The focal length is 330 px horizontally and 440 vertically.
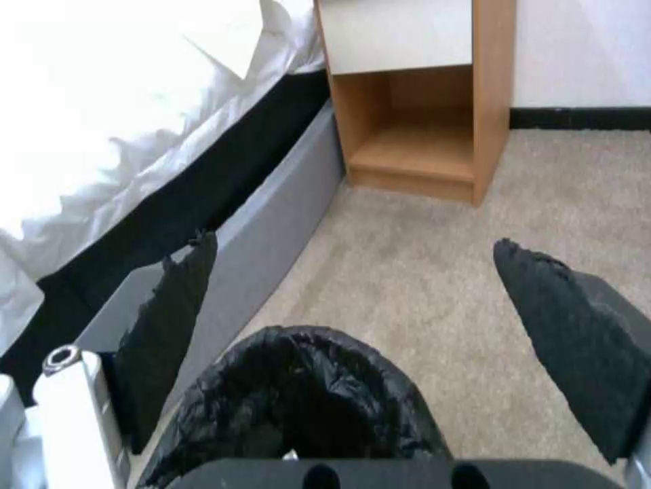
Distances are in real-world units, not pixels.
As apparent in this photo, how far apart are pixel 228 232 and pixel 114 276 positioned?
8.81 inches

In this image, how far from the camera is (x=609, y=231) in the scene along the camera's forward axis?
26.71 inches

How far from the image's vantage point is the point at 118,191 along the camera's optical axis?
554 mm

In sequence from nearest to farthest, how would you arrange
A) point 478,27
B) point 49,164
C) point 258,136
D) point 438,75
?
point 49,164, point 478,27, point 258,136, point 438,75

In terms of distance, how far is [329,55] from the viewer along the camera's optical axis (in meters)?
0.864

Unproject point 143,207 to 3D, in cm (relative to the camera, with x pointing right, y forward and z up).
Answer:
(-34.1, 61.2, 5.2)

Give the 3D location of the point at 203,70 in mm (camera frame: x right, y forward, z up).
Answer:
(-236, 632, 252)

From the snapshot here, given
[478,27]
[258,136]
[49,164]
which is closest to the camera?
[49,164]

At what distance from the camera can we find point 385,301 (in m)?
0.727

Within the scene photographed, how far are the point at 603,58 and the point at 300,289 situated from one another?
0.863 meters

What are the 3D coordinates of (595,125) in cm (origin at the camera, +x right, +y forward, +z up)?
(71.4, 87.5, 23.9)

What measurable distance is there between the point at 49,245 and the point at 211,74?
34.8cm

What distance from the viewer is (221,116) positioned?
687 millimetres

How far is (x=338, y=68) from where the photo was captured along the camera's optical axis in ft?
2.850

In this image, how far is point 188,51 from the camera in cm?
61.1

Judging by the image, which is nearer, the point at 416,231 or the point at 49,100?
the point at 49,100

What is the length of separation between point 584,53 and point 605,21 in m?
0.060

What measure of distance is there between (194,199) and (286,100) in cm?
32.5

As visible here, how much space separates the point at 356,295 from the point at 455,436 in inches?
12.18

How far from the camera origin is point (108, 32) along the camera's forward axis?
1.726 ft

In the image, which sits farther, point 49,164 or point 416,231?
point 416,231

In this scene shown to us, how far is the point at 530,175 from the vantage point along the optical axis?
2.786 ft
